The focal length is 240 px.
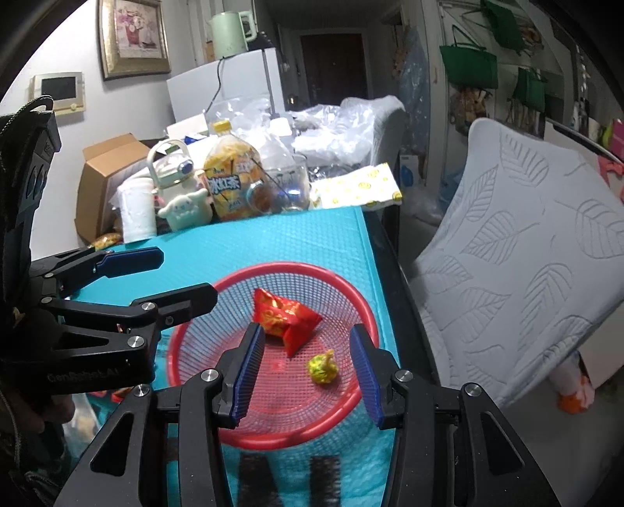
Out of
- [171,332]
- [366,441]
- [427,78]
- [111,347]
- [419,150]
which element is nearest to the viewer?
[111,347]

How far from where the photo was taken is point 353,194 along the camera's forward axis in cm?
40.7

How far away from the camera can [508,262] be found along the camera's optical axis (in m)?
0.303

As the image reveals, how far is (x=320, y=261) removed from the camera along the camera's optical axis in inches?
12.38

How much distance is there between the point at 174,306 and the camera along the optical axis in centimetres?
10.8

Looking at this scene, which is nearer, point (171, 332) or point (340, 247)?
point (171, 332)

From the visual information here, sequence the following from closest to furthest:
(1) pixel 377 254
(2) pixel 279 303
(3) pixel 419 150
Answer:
(2) pixel 279 303 < (1) pixel 377 254 < (3) pixel 419 150

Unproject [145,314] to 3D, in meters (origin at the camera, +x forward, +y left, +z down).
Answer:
(0.088, 0.072, 0.022)

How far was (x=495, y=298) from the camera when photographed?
319 mm

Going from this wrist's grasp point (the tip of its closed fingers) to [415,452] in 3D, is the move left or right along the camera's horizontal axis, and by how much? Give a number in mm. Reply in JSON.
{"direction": "right", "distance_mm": 27}

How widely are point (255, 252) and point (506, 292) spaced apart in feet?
1.366

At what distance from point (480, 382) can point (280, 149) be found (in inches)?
22.39

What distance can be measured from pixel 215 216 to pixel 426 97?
1.879 metres

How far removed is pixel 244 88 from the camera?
2.535 feet

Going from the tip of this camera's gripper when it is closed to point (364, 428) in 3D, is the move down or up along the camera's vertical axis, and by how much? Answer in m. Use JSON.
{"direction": "down", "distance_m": 0.098}

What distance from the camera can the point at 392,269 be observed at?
1.005ft

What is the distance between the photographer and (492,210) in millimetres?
341

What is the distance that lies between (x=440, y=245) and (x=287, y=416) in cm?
46.9

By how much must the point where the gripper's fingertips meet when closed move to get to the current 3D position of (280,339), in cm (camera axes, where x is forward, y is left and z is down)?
(11.4, 2.9, 4.0)

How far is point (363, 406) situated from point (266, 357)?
0.108 m

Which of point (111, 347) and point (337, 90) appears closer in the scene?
point (111, 347)

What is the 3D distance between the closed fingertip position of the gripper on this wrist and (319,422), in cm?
6.3

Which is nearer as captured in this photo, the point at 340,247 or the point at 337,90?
the point at 340,247

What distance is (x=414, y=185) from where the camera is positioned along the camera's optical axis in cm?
186.9

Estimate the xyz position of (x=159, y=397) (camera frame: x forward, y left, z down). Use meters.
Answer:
(0.065, 0.053, 0.047)

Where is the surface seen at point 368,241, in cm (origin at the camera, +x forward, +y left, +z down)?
(32.2, -8.4, -3.4)

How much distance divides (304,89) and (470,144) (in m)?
3.500
